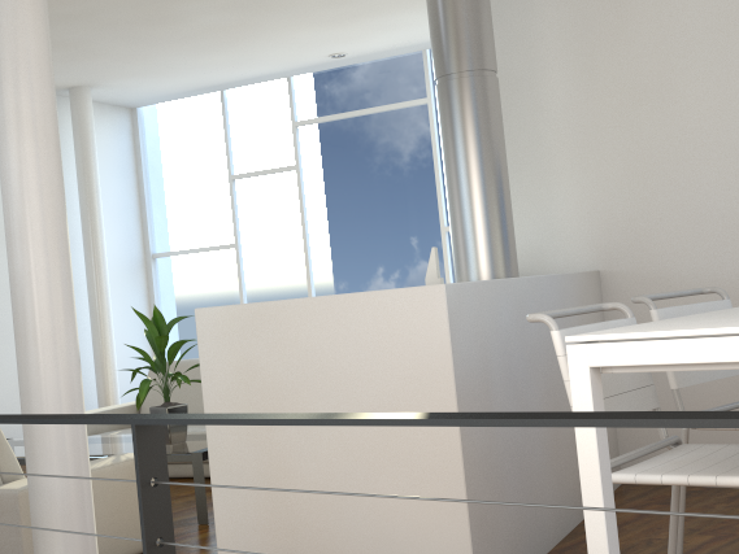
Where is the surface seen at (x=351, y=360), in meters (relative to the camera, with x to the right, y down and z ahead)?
(-0.05, 0.22, 3.06)

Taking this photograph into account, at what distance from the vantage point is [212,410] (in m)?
3.23

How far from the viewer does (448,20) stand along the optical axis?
4007mm

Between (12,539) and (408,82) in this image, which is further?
(408,82)

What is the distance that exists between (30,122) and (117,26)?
144 inches

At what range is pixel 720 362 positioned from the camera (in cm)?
187

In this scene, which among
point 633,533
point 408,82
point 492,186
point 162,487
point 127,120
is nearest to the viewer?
point 162,487

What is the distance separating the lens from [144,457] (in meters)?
1.42

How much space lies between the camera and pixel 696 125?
4386 mm

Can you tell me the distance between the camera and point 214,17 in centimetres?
614

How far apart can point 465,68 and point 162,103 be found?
16.0 feet

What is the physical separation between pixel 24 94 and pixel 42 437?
0.80 metres

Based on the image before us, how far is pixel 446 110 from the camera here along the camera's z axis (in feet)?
13.2

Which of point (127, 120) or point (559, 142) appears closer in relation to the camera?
point (559, 142)

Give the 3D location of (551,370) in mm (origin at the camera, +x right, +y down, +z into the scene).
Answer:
(588, 304, 3830)

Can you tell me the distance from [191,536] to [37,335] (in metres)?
1.87

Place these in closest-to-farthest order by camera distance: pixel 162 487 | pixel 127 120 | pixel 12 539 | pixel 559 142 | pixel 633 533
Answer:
1. pixel 162 487
2. pixel 12 539
3. pixel 633 533
4. pixel 559 142
5. pixel 127 120

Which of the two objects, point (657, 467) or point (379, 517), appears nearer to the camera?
point (657, 467)

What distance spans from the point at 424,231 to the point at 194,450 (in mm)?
3487

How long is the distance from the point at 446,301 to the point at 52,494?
3.55 feet

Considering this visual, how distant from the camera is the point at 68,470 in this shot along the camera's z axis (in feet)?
8.53

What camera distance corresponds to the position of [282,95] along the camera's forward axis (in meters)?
8.09

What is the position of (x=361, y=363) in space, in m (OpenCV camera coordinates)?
(-0.02, 0.23, 3.05)
